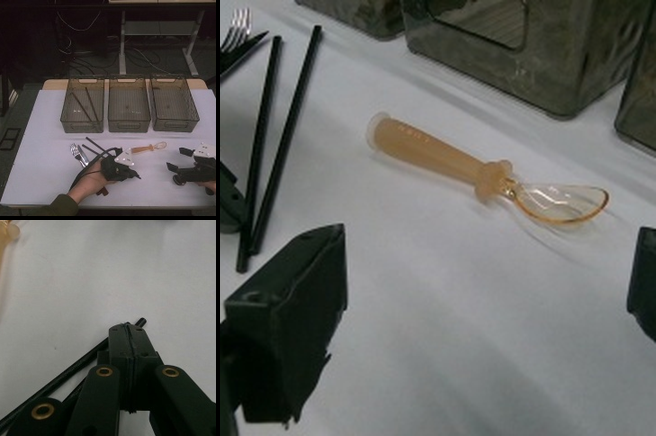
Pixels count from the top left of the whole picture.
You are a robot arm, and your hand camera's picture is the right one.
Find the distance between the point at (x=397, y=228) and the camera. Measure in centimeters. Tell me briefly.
The distance between the lens and the point at (x=397, y=228) is 18.5 cm.
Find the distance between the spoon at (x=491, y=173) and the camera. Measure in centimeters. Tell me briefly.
The distance between the lens and the spoon at (x=491, y=173) is 18.9 cm.
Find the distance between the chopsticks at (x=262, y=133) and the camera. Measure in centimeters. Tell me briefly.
The distance between the lens and the chopsticks at (x=262, y=133) is 24.6 cm.
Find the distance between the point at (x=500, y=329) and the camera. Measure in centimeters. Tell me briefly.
The distance between the lens and the point at (x=500, y=329) is 14.8 cm.
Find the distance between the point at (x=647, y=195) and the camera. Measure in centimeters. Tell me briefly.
The distance between the lens and the point at (x=647, y=195) is 18.4 cm.
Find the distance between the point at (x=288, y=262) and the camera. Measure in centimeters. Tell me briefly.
The distance between the lens and the point at (x=288, y=262) is 7.6 cm.
